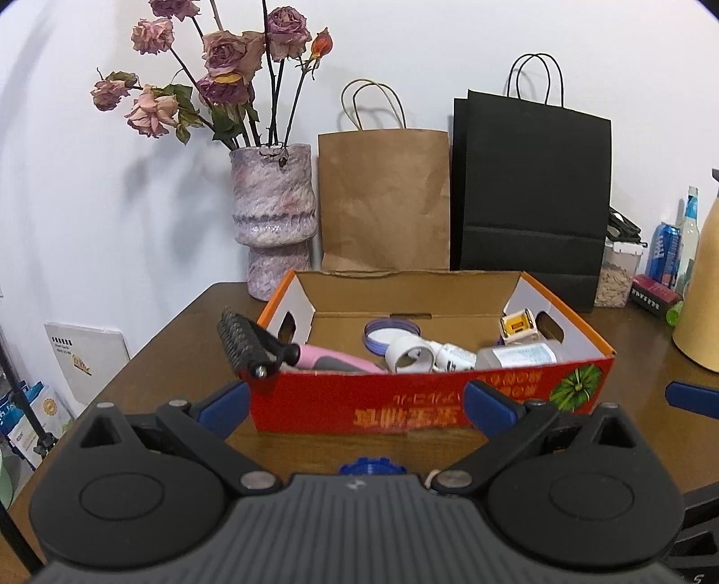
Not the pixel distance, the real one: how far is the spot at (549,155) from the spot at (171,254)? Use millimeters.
707 mm
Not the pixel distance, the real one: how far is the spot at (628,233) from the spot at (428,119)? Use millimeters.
384 mm
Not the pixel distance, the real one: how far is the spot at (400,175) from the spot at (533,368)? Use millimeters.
343 mm
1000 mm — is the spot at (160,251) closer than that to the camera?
yes
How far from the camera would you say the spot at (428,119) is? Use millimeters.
484 mm
